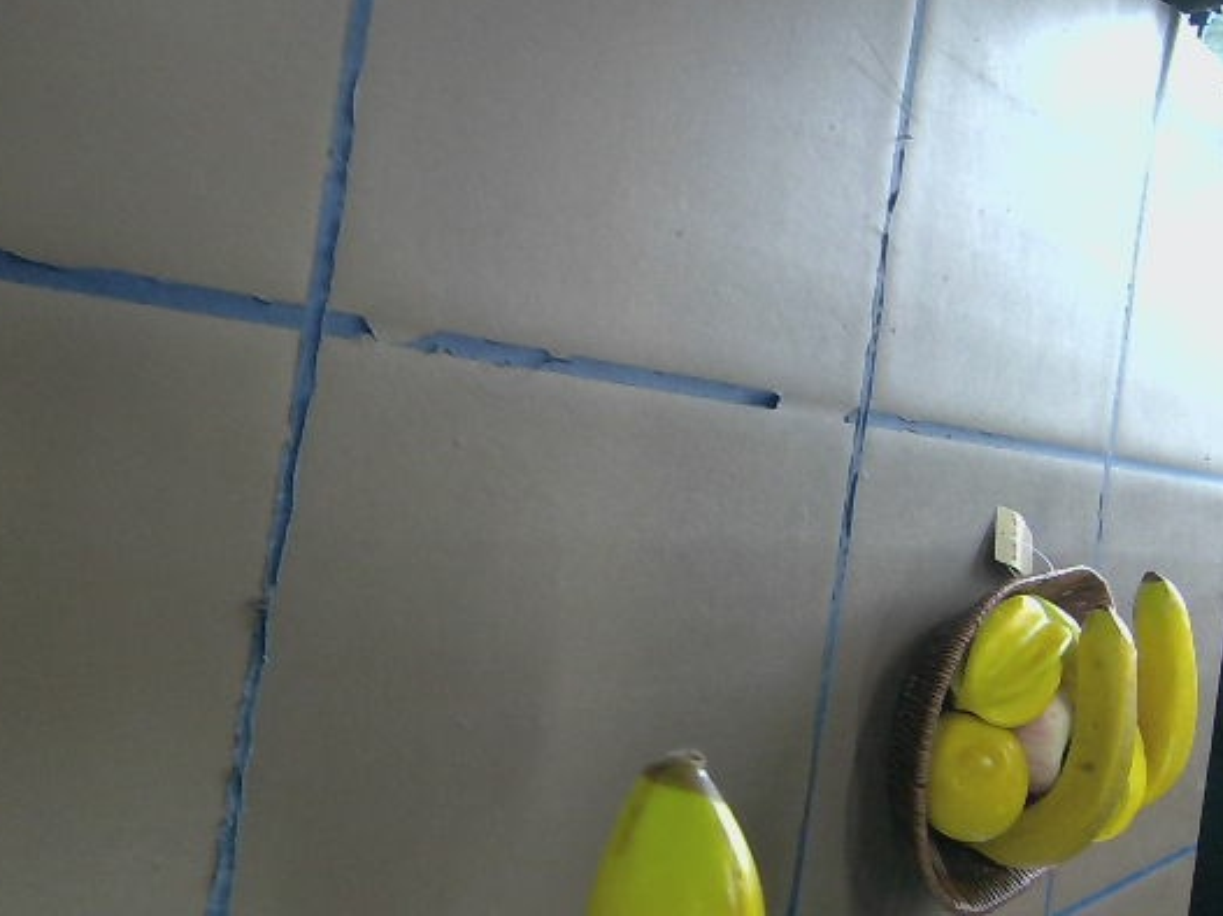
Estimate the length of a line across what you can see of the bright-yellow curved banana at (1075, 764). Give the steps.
Actual size ~ 16.0 cm
Edges: (1026, 866), (1134, 646)
Size in pixels = sqrt((1134 - 1026)**2 + (866 - 646)**2) = 245 px
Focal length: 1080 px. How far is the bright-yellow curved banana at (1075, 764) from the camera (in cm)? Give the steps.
Depth = focal length * actual size / size in pixels = 1080 * 16.0 / 245 = 70.5 cm
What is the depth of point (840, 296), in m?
0.639
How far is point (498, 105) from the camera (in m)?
0.461
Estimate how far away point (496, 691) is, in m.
0.483
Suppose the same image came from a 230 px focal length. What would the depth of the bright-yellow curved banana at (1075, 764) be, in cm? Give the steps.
Depth = focal length * actual size / size in pixels = 230 * 16.0 / 245 = 15.0 cm
